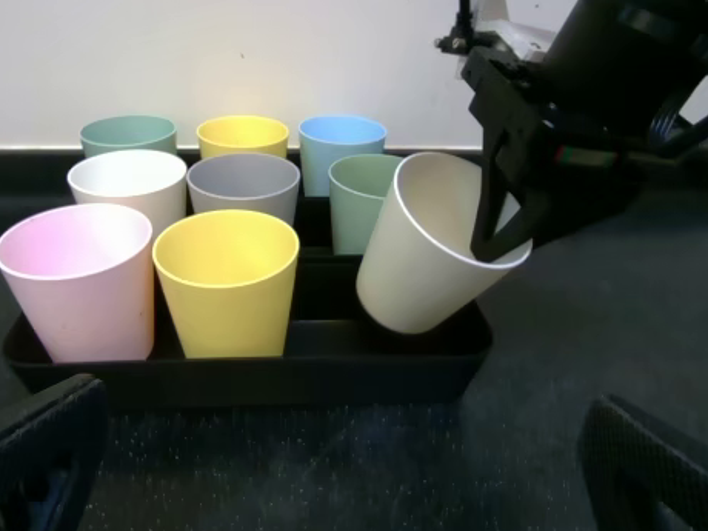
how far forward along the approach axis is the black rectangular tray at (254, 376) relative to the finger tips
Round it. around 14 cm
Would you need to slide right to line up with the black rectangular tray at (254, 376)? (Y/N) N
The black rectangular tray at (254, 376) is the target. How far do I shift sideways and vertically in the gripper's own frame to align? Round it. left by 4 cm and down by 10 cm
